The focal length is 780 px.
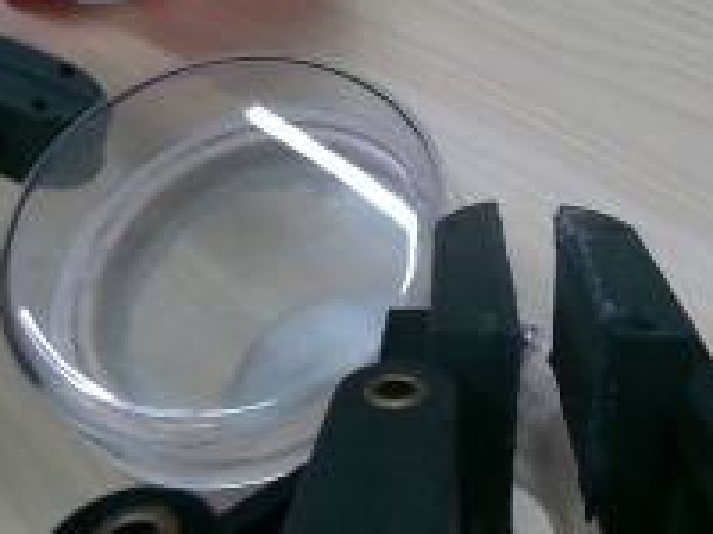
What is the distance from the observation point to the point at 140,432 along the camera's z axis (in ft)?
0.38

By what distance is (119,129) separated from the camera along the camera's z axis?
14.9cm

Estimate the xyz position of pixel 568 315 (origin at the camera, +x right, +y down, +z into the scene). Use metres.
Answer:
(0.025, 0.006, 0.091)

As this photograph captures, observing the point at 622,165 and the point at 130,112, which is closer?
the point at 130,112

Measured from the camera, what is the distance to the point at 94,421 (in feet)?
0.44

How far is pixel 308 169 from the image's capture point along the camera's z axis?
145 mm

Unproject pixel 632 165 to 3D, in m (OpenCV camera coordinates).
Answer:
(0.091, -0.033, 0.245)

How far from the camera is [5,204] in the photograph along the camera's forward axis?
306 millimetres

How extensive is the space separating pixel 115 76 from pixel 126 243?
199 millimetres

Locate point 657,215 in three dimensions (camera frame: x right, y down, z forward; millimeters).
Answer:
(94, -16, 233)

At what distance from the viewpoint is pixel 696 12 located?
0.898 feet

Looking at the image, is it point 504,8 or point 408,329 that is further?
point 504,8

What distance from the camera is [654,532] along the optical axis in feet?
0.25

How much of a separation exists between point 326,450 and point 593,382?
3.0 cm

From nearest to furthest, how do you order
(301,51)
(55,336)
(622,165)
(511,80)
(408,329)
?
(408,329), (55,336), (622,165), (511,80), (301,51)

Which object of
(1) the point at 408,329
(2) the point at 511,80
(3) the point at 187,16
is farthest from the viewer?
(3) the point at 187,16

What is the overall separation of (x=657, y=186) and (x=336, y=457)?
0.20 m

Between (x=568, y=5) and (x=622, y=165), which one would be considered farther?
(x=568, y=5)

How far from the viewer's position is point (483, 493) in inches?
3.08

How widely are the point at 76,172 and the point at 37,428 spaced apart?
4.97 inches

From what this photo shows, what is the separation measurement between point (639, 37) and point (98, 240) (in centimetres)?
21.1

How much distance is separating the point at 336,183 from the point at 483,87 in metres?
0.15

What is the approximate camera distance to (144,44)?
0.34m
